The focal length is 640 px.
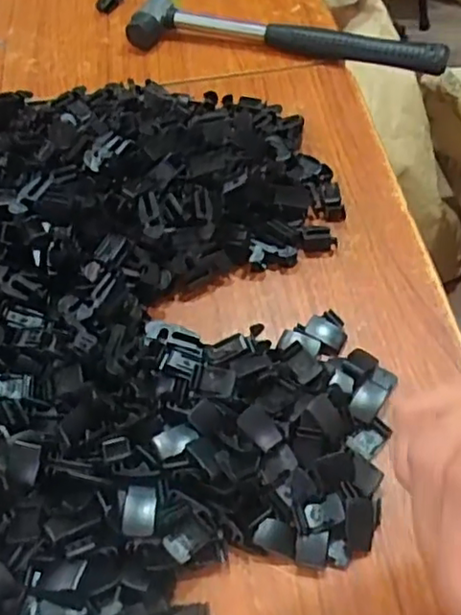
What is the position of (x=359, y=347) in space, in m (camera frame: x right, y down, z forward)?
(0.065, 0.020, 0.319)

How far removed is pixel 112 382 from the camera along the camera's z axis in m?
0.296

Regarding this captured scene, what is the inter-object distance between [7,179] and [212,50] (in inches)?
8.52

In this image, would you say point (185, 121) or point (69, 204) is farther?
point (185, 121)

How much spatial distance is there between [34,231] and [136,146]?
0.251ft

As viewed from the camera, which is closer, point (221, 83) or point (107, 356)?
point (107, 356)

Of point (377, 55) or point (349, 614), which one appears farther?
point (377, 55)

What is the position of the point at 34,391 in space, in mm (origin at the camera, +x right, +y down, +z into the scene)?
(-88, 37, 291)

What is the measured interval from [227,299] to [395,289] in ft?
0.295

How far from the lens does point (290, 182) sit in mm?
359

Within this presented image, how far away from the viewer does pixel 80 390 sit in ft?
0.948

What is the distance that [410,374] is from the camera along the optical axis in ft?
1.003

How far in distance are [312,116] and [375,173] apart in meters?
0.064

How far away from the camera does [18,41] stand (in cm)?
51.0

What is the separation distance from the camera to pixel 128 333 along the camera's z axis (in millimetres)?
316

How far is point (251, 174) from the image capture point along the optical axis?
1.142 feet

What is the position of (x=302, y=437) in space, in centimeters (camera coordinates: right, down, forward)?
(3.1, 5.6, 28.1)

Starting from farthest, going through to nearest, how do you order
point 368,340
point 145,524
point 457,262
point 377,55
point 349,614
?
point 457,262
point 377,55
point 368,340
point 145,524
point 349,614

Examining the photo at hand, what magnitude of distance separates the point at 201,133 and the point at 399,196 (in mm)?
124

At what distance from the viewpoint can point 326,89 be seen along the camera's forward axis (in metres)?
0.434

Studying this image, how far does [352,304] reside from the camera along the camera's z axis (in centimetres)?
33.3

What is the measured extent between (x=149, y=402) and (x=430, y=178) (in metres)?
0.718

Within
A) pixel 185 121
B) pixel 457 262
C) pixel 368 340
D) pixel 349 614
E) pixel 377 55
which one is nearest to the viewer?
pixel 349 614
